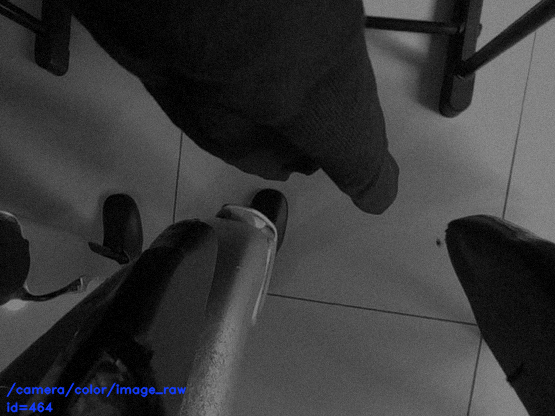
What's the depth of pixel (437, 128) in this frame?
568 mm.
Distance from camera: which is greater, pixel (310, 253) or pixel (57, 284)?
Pixel (310, 253), by depth.
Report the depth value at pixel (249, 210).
I'd estimate 355 mm.
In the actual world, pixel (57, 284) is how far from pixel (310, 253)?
370 mm or so.
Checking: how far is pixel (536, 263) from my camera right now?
Approximately 67 mm.
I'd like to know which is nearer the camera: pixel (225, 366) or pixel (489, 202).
Pixel (225, 366) is closer to the camera.
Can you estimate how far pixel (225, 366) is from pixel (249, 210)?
They're about 231 mm apart.
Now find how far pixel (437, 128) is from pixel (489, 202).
That's roughly 149 mm.
